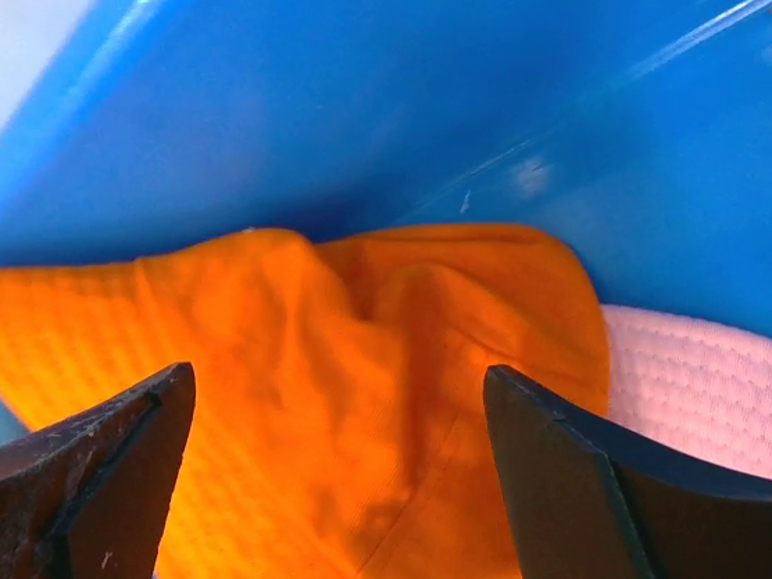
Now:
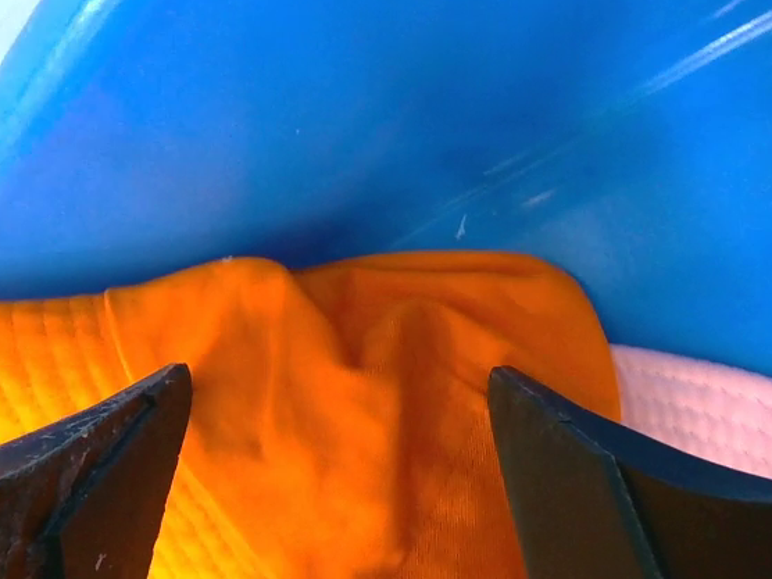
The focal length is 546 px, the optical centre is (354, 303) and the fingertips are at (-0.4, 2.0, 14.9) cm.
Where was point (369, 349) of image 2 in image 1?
[380, 314]
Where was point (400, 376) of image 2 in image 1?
[409, 336]
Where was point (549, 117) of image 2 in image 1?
[542, 100]
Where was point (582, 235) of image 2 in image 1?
[573, 209]
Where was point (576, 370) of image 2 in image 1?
[569, 327]
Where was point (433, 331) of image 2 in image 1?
[439, 297]
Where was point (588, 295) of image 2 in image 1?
[580, 260]
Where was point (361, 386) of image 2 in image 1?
[372, 342]
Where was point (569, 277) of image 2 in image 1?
[563, 245]
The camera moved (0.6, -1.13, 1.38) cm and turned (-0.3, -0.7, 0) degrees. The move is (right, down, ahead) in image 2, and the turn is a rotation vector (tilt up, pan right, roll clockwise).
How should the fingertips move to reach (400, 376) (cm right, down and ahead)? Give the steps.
Same point in image 1: (409, 336)
Lens distortion: small
Without the rotation = (409, 336) rotated by (0.3, 0.7, 0) degrees = (416, 333)
Shift in y = 333 - 376 = -43 px
Pixels from centre = 333 - 303 = 30 px
Depth = (focal length * move down - pixels from centre * move ahead) / shift = (546 * (-1.13) - 30 * 1.38) / (-43) = (-616.98 - 41.4) / (-43) = -658.38 / (-43) = 15.3 cm
Right of the camera = (x - centre x) * depth / focal length = (400 - 354) * 15.3 / 546 = 1.3 cm
Down from the camera = (y - centre y) * depth / focal length = (376 - 303) * 15.3 / 546 = 2.0 cm
Offset = (right, down, depth) - fingertips = (1.3, 2.0, 15.3) - (-0.4, 2.0, 14.9) = (1.7, 0.0, 0.4) cm
If I closed now, would that point be between the fingertips? yes
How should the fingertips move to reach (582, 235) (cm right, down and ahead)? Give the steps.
Same point in image 1: (573, 209)
Lens distortion: small
Without the rotation = (573, 209) rotated by (0.3, 0.7, 0) degrees = (581, 206)
Shift in y = 206 - 235 = -29 px
Pixels from centre = 206 - 303 = -97 px
Depth = (focal length * move down - pixels from centre * move ahead) / shift = (546 * (-1.13) - (-97) * 1.38) / (-29) = (-616.98 - (-133.86)) / (-29) = -483.12 / (-29) = 16.7 cm
Right of the camera = (x - centre x) * depth / focal length = (582 - 354) * 16.7 / 546 = 7.0 cm
Down from the camera = (y - centre y) * depth / focal length = (235 - 303) * 16.7 / 546 = -2.1 cm
Offset = (right, down, depth) - fingertips = (7.0, -2.1, 16.7) - (-0.4, 2.0, 14.9) = (7.4, -4.1, 1.8) cm
If I closed now, would that point be between the fingertips? no
